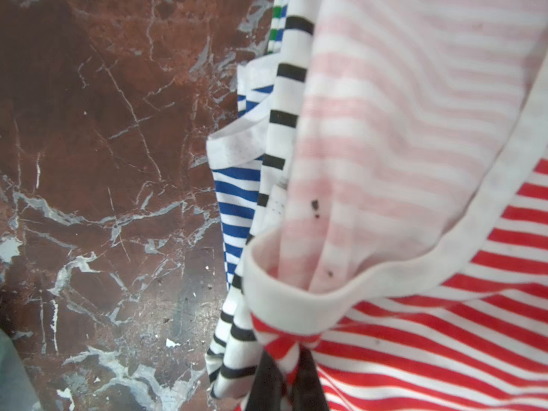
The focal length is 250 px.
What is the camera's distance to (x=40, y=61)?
0.480 ft

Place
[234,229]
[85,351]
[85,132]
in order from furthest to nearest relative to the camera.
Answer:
[85,351] > [85,132] > [234,229]

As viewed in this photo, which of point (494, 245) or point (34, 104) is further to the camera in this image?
point (34, 104)

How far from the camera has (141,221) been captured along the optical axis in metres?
0.15

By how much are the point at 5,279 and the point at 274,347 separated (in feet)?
0.66

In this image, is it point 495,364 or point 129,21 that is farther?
point 129,21

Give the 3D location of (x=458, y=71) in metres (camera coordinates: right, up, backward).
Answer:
(0.068, 0.046, -0.089)

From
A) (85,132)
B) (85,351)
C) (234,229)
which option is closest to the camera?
(234,229)

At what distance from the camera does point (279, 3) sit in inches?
4.71

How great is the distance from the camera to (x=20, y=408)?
7.32 inches

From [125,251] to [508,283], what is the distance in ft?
0.64

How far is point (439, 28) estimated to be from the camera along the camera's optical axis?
0.09 meters

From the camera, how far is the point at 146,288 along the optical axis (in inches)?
6.36

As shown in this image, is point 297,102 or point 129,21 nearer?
point 297,102

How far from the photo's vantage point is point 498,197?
9.3 cm

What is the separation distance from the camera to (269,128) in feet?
0.36

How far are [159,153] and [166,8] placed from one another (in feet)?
0.23

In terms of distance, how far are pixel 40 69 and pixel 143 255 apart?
0.374ft

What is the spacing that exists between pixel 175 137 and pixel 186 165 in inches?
0.62

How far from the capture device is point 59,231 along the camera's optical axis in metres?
0.16

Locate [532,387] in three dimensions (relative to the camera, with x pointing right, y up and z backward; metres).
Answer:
(0.104, -0.068, -0.098)

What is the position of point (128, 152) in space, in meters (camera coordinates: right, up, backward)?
(-0.084, 0.029, -0.148)

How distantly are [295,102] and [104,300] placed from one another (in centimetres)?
16.4
